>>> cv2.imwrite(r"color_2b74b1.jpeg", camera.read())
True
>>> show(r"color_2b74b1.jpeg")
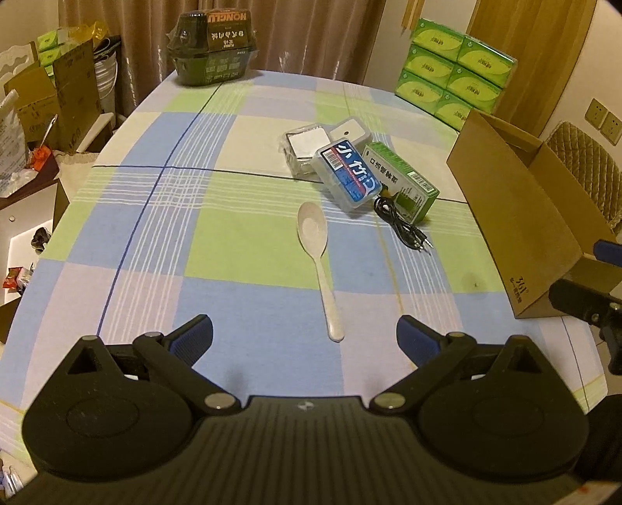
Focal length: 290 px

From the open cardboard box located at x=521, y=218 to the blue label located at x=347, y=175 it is 237 millimetres.
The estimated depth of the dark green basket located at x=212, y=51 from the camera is 469 millimetres.
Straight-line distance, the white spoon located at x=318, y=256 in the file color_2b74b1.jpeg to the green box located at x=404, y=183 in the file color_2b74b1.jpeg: 149 millimetres.
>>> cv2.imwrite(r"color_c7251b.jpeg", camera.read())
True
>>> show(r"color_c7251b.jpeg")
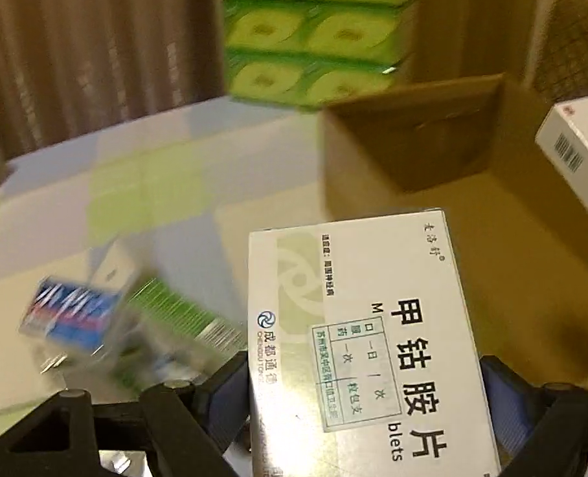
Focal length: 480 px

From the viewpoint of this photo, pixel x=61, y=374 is 325 millimetres away.
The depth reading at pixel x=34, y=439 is 79 millimetres.
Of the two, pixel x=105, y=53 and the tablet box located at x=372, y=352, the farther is pixel x=105, y=53.
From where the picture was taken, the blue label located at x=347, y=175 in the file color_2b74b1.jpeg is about 339 millimetres away.
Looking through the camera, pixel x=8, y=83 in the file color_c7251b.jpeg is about 1267 millimetres away.
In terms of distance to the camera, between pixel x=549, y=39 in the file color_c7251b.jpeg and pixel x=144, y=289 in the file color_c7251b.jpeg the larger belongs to pixel x=549, y=39 in the file color_c7251b.jpeg.
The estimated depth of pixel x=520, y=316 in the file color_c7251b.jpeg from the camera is 382 millimetres.
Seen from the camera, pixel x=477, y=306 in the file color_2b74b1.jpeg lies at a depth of 298 millimetres.
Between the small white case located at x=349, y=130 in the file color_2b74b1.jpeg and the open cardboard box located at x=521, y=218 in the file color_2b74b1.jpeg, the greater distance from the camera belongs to the small white case.
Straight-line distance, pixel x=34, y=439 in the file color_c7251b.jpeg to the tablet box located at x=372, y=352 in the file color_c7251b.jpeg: 95 millimetres.
